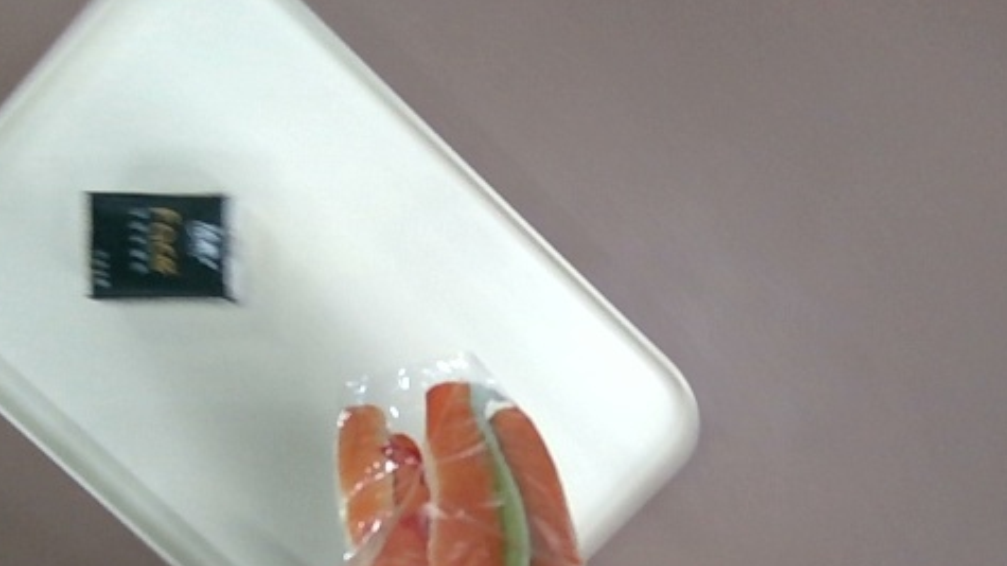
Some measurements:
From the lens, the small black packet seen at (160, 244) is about 41 cm away.
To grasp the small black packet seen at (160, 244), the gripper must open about 7 cm.
